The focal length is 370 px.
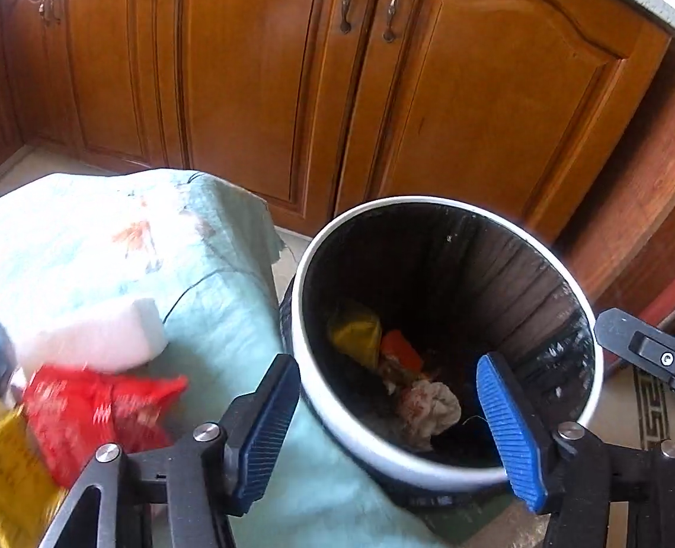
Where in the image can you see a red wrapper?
(92, 412)

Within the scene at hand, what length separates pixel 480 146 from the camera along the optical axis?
0.571m

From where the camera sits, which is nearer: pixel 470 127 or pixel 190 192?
pixel 190 192

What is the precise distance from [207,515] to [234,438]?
24mm

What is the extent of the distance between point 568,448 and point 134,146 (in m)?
0.906

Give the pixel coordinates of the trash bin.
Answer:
(323, 383)

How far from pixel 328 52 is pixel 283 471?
547 mm

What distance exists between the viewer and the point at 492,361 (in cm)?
10.0

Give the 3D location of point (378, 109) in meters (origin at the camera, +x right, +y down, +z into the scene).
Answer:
(0.063, -0.270, 0.565)

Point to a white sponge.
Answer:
[98, 337]

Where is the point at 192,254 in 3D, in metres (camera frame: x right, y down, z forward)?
(-0.092, -0.012, 0.221)

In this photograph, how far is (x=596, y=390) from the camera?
0.174 meters

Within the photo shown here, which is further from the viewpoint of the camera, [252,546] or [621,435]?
[621,435]

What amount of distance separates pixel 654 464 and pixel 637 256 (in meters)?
0.625

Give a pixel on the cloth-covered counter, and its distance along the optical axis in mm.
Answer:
(86, 240), 216 mm

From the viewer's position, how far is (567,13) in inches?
14.12

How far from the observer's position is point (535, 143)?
530mm

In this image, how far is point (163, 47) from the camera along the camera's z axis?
1.731ft

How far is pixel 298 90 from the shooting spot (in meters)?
0.538

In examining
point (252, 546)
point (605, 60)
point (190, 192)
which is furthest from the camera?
point (605, 60)

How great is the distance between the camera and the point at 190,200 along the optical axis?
26.2 cm
